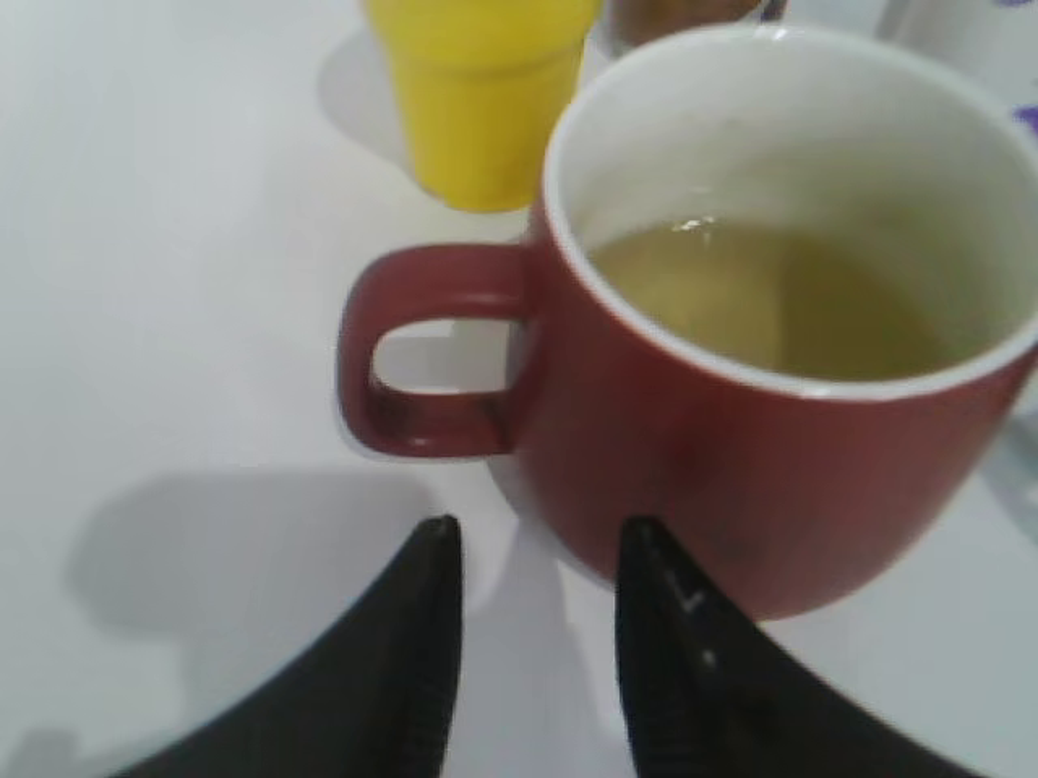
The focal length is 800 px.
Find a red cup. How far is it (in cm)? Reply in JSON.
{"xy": [795, 482], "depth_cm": 11.6}
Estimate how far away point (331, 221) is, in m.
0.230
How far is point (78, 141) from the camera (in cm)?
25.0
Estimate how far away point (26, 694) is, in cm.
15.8
